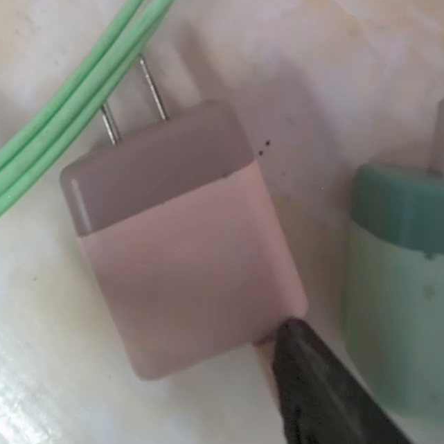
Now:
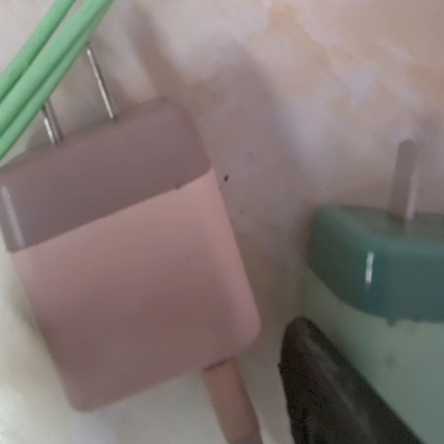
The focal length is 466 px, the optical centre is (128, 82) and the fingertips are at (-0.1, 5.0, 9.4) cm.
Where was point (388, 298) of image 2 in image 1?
[425, 234]
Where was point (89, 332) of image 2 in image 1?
[149, 308]
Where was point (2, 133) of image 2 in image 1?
[67, 126]
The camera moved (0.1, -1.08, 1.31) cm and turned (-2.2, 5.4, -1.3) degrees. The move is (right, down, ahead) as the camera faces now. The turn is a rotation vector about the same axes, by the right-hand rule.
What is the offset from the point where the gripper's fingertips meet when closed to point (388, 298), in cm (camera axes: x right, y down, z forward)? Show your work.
In image 1: (425, 234)
Lens distortion: small
With the camera's turn undone = (425, 234) rotated by (2.2, -5.4, 1.3) degrees = (361, 213)
Shift in y = 213 - 298 = -85 px
Pixels from centre = 213 - 82 = 131 px
Depth = (focal length * move down - pixels from centre * move ahead) / shift = (466 * (-1.08) - 131 * 1.31) / (-85) = (-503.28 - 171.61) / (-85) = -674.89 / (-85) = 7.9 cm
Right of the camera ≈ 4.4 cm
Down from the camera ≈ 3.5 cm
From the fingertips = (right, down, depth) - fingertips = (4.4, 3.5, 7.9) - (-0.1, 5.0, 9.4) = (4.5, -1.5, -1.5) cm
Between the fingers? no
